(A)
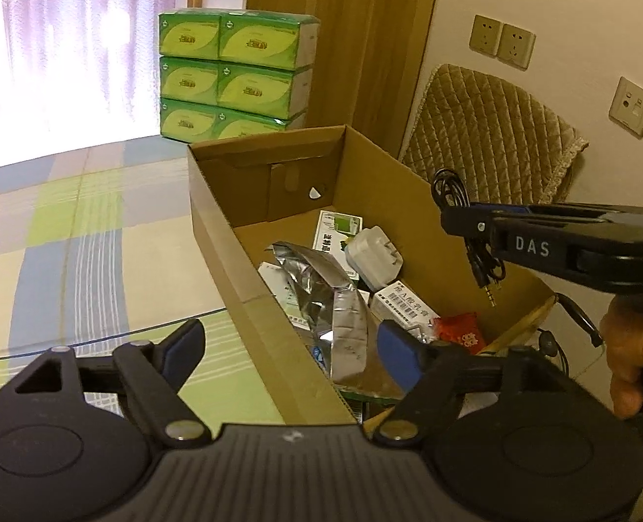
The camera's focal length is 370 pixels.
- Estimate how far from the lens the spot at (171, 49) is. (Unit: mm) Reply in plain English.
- I'd estimate 510 mm.
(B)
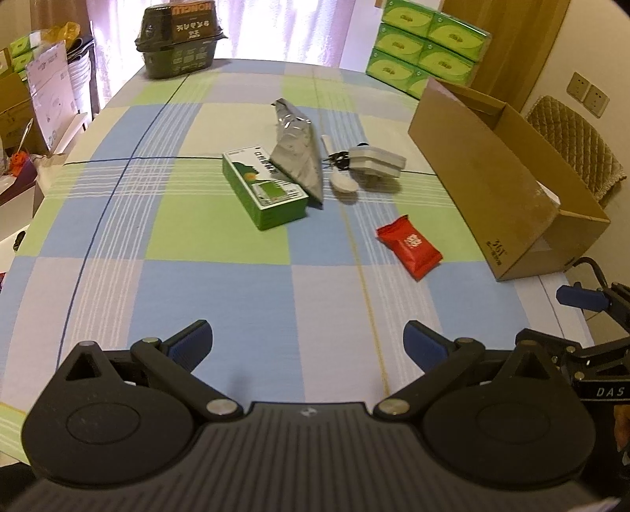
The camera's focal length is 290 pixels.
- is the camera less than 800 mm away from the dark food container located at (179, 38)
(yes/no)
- Yes
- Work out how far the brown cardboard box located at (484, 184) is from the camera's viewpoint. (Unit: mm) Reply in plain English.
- About 330 mm from the camera.
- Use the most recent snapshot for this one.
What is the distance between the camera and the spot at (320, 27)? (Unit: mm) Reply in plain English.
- Estimated at 1193 mm.
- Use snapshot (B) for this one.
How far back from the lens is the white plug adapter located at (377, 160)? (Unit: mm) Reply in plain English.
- It's roughly 340 mm from the lens.
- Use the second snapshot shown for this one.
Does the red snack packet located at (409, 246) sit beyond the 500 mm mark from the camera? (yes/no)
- No
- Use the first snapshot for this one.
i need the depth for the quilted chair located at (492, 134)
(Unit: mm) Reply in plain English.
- About 683 mm.
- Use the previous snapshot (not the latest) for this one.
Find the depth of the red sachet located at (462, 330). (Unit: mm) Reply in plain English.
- 321 mm.
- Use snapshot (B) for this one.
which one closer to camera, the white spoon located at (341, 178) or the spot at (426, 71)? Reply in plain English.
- The white spoon located at (341, 178), by the look of it.
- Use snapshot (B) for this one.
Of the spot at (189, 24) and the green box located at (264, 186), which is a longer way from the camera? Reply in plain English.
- It's the spot at (189, 24).
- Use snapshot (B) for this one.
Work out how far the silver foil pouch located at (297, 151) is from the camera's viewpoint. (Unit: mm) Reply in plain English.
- 321 mm.
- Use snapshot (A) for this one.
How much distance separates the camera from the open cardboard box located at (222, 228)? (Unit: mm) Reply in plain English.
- Approximately 286 mm.
